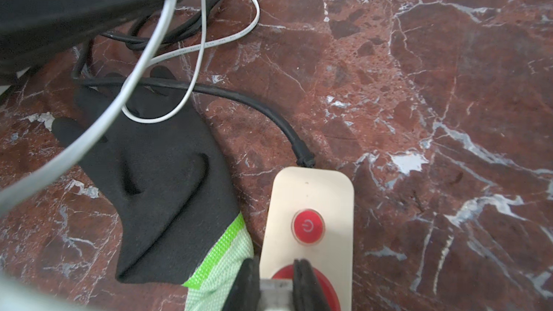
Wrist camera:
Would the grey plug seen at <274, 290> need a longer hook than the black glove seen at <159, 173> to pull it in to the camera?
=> no
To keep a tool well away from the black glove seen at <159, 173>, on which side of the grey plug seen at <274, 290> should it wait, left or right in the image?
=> right
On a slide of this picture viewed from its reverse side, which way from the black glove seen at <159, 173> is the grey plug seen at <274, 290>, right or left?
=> left
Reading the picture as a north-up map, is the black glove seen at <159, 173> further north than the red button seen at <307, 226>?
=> yes
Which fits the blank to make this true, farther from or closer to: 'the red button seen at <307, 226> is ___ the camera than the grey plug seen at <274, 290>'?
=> farther from
